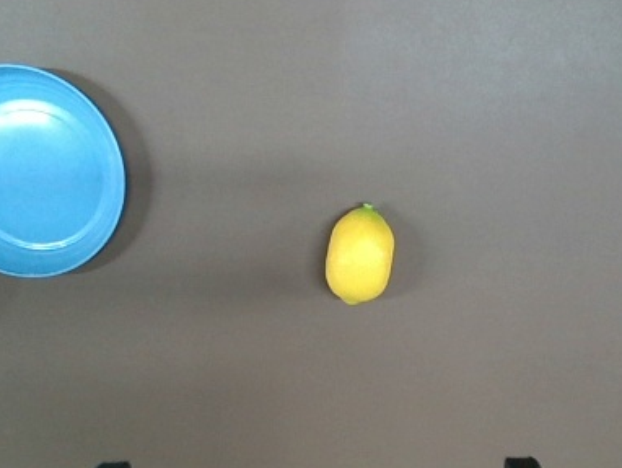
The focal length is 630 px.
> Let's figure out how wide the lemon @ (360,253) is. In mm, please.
approx. 58 mm
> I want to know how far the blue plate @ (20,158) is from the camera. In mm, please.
approx. 601 mm
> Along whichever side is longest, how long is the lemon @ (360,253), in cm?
approx. 8 cm
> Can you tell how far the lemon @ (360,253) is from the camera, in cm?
approx. 55 cm
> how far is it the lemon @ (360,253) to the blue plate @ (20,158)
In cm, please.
approx. 34 cm
